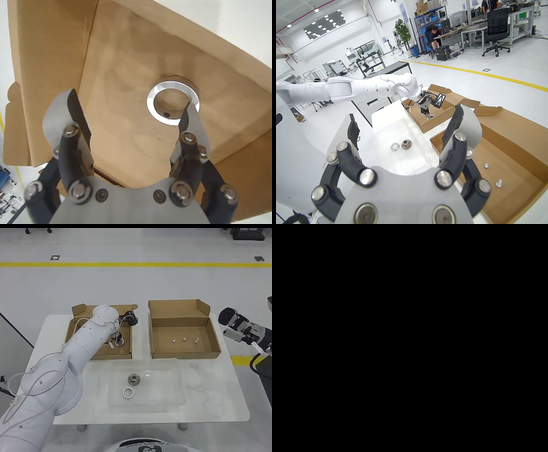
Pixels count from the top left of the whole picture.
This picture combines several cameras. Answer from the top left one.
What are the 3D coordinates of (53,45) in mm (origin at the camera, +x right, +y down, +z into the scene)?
(-74, -60, 113)

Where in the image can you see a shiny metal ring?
[172,100]

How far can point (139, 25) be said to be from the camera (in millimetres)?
114

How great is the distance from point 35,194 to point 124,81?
0.121 meters

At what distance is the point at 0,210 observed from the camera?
3.559 meters

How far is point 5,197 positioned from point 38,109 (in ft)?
18.741

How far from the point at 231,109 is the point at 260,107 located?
23 millimetres

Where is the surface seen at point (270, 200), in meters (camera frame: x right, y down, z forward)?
(0.104, 0.069, 0.102)

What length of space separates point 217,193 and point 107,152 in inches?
7.65

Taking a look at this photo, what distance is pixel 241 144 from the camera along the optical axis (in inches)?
5.75

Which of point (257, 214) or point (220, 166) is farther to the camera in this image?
point (220, 166)

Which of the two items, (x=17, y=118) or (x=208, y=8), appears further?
(x=17, y=118)

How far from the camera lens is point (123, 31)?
0.121 m

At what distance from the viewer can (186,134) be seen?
94 millimetres

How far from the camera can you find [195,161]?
7.7 centimetres

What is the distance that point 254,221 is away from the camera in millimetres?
215

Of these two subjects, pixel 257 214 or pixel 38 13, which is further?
pixel 257 214

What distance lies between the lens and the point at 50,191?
0.070m
